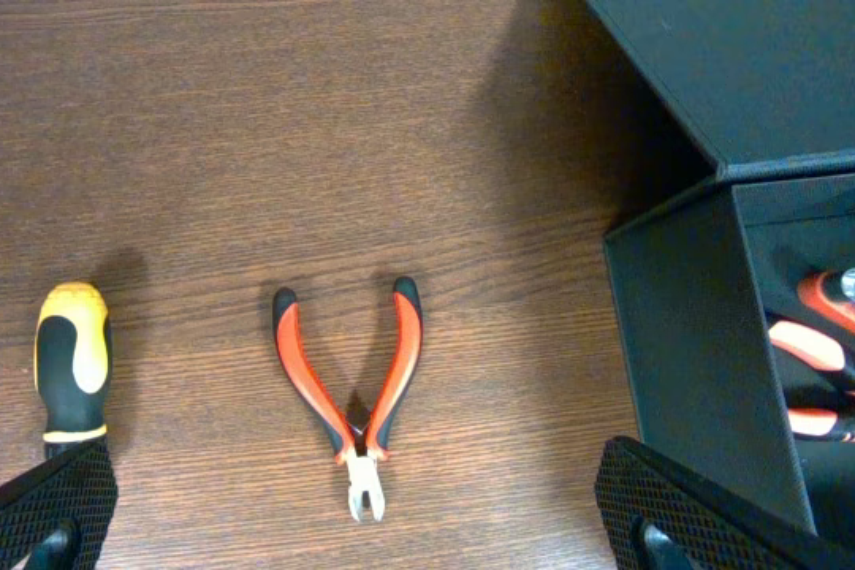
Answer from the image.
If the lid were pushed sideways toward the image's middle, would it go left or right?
Left
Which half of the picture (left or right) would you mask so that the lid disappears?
Right
